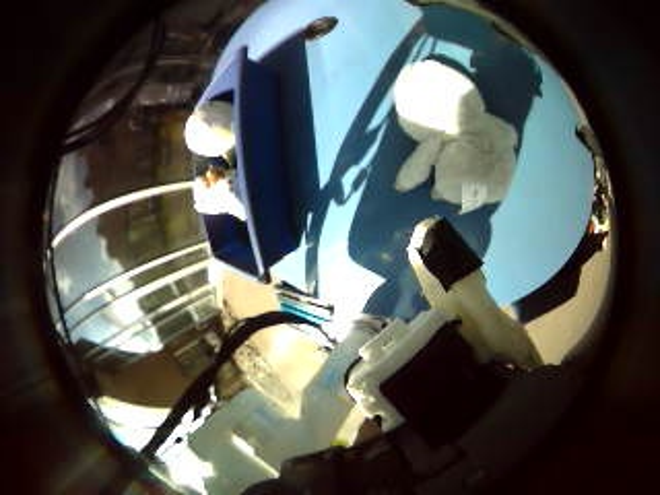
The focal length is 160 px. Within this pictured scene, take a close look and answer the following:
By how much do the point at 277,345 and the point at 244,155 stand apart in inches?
126.37

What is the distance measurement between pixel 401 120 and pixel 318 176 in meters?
0.14

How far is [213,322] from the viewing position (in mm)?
4125

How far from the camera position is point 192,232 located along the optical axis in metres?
1.82

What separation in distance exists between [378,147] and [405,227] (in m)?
0.11

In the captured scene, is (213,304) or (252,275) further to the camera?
(213,304)

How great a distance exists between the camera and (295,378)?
9.315ft

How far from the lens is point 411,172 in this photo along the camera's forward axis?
132 mm

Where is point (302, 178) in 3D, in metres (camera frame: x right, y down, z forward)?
(-0.043, -0.109, 0.245)

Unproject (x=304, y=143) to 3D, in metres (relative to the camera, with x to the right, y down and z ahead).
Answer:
(-0.038, -0.160, 0.220)

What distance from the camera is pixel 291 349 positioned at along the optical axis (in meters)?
2.25

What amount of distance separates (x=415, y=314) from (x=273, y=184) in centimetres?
30.2

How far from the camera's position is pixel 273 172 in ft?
0.74

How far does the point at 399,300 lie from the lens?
0.728 ft

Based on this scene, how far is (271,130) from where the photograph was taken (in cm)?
20.6

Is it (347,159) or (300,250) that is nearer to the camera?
(347,159)

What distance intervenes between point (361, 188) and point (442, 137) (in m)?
0.12

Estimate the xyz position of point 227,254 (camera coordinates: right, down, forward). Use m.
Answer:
(-0.240, 0.024, 0.334)

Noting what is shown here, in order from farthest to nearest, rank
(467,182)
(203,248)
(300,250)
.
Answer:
(203,248) > (300,250) > (467,182)

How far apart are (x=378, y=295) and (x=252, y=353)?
17.711ft

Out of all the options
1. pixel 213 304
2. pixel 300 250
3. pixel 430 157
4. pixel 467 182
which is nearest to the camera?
pixel 467 182

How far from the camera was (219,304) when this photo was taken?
3.72 metres
